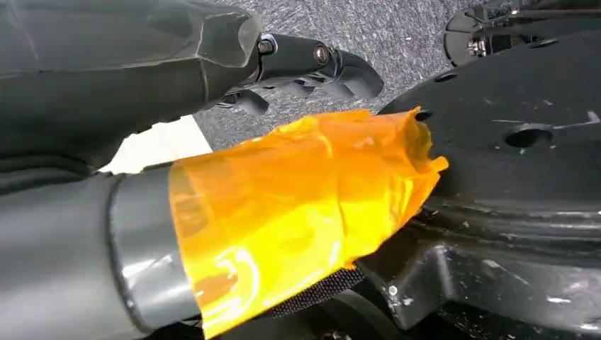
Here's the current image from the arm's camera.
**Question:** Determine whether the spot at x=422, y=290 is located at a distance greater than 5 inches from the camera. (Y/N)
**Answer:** N.

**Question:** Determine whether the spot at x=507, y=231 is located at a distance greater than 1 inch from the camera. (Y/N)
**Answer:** Y.

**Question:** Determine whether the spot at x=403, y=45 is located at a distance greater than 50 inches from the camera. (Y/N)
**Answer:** N.

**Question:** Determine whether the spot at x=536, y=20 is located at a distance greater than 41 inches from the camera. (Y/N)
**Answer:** N.

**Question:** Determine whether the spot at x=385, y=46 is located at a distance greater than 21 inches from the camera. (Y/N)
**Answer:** Y.

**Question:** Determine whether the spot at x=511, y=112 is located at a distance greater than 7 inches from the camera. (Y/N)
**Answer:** N.

